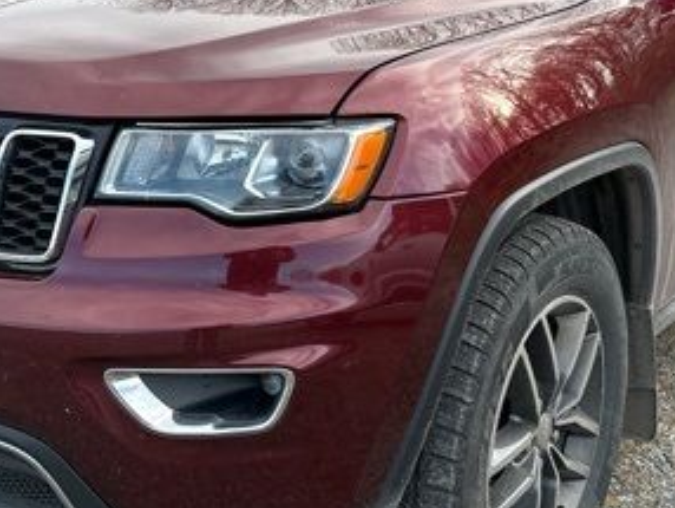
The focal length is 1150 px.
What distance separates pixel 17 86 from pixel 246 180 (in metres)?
0.41

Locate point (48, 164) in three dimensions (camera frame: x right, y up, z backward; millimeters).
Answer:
(-455, 142, -1802)

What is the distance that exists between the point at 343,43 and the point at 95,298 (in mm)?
588

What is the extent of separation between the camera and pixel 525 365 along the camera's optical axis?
86.0 inches

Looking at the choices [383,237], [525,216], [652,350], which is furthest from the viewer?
[652,350]

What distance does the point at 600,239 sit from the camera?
240 centimetres

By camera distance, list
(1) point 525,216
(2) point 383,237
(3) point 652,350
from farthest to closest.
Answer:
(3) point 652,350 > (1) point 525,216 > (2) point 383,237

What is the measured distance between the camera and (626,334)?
2.47 m

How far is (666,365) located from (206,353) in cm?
237

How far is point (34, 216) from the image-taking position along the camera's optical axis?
181cm

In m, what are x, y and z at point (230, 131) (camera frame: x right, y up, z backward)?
(-0.17, 0.19, -1.77)

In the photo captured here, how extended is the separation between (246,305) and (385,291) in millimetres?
217

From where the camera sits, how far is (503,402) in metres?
2.17

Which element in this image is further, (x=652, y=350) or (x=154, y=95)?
(x=652, y=350)

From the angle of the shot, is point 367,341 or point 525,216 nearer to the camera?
point 367,341

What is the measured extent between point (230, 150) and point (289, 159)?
0.09 metres

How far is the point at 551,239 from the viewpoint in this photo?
2142 mm

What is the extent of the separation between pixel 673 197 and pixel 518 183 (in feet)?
2.63

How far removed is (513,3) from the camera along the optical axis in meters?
2.23

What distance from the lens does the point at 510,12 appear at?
7.20ft

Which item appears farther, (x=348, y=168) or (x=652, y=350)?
(x=652, y=350)

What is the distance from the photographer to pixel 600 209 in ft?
8.21

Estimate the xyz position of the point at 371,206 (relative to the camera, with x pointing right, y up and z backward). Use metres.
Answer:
(0.05, 0.07, -1.76)
